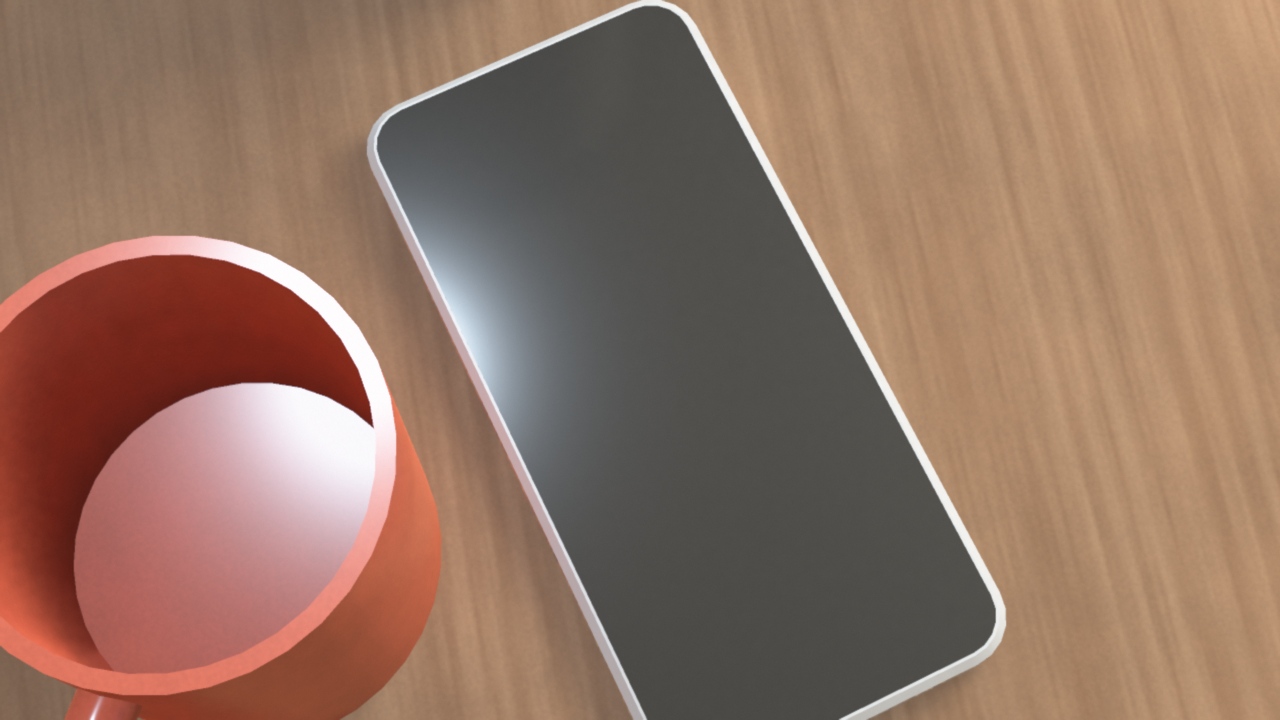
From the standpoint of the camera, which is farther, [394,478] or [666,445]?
[666,445]

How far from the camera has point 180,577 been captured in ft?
1.17

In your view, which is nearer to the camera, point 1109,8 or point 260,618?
point 260,618

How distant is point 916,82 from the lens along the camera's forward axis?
390mm

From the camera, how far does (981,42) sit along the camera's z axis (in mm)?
393

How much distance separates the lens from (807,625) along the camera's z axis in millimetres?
352

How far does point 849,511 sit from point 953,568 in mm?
21

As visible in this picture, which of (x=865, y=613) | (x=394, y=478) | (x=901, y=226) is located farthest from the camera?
(x=901, y=226)

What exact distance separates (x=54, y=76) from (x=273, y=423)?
85 mm

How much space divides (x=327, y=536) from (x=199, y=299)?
0.06 metres

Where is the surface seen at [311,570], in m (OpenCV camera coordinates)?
(-0.059, 0.038, 0.358)

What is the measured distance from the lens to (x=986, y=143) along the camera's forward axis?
387mm

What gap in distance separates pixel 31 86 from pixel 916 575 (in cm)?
19.4

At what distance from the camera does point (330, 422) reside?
1.200 feet

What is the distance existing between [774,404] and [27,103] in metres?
0.16

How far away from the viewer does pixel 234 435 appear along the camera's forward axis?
365mm

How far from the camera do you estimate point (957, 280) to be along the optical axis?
37.9cm

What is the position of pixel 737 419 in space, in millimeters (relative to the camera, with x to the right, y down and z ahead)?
(18, 11, 362)

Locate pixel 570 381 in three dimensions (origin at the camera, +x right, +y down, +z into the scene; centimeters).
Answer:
(-1.3, 0.4, 36.4)

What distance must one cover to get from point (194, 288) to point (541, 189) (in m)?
0.08

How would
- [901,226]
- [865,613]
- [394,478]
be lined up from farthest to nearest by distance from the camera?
1. [901,226]
2. [865,613]
3. [394,478]

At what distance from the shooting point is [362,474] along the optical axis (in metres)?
0.36
